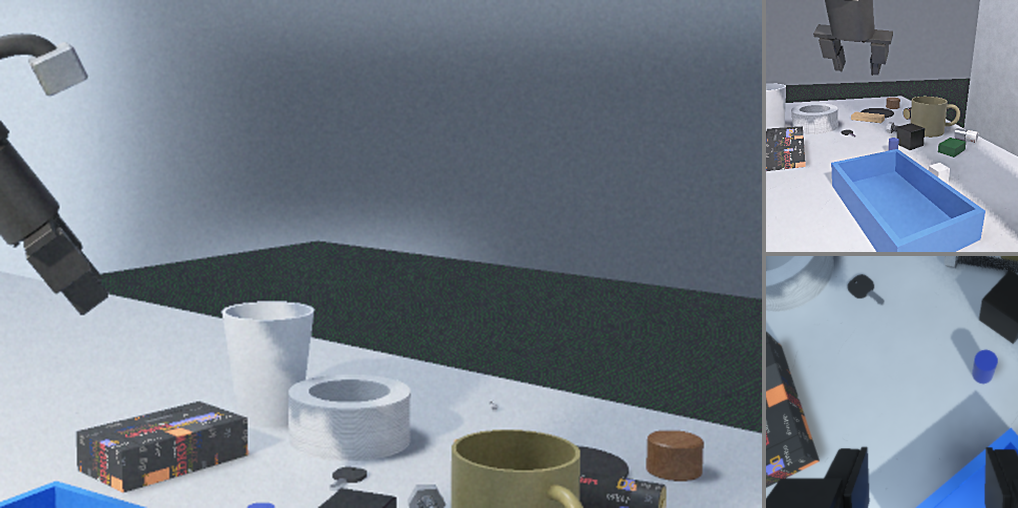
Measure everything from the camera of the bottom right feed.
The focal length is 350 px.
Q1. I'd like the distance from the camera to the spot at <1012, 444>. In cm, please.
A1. 27.3 centimeters

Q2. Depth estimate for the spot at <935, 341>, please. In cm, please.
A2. 35.3 centimeters

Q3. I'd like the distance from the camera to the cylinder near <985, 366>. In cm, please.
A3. 30.1 centimeters

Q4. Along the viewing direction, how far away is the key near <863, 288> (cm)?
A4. 38.2 centimeters

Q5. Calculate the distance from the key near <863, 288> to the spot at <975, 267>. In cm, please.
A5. 12.6 centimeters

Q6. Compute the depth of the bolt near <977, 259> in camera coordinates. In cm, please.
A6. 35.7 centimeters

